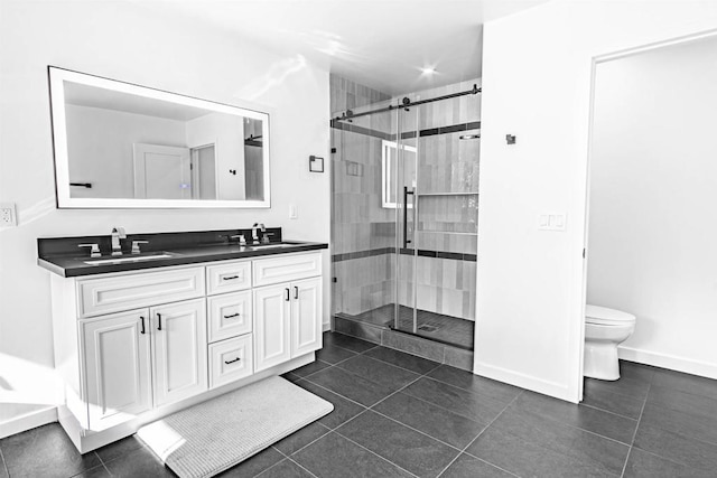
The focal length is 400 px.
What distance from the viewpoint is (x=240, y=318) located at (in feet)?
7.94

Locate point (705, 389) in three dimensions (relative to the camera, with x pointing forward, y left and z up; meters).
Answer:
(2.56, -2.21, -0.95)

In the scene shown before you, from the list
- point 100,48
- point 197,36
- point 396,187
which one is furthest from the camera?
point 396,187

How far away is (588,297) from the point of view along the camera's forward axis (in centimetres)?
323

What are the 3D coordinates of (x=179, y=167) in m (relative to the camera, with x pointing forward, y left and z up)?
(2.62, 1.16, 0.47)

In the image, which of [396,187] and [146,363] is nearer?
[146,363]

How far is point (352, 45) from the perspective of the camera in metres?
2.99

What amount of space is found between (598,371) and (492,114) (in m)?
1.84

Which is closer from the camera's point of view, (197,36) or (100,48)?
(100,48)

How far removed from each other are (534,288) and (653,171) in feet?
4.40

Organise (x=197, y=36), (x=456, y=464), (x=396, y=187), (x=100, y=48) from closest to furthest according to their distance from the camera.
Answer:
1. (x=456, y=464)
2. (x=100, y=48)
3. (x=197, y=36)
4. (x=396, y=187)

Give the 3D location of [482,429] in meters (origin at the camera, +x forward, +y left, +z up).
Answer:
(2.09, -0.64, -0.99)

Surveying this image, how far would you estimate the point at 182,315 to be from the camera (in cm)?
215

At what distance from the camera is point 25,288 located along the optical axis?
2.07m

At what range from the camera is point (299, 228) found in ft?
11.2

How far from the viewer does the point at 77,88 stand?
220cm

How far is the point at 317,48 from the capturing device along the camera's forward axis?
3.05 metres

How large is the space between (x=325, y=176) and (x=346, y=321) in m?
1.32

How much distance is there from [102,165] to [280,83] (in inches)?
57.9

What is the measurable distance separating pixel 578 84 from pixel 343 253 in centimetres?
226

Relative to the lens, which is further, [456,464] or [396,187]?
[396,187]

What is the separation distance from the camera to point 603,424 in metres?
2.13

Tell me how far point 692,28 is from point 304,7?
2056 mm
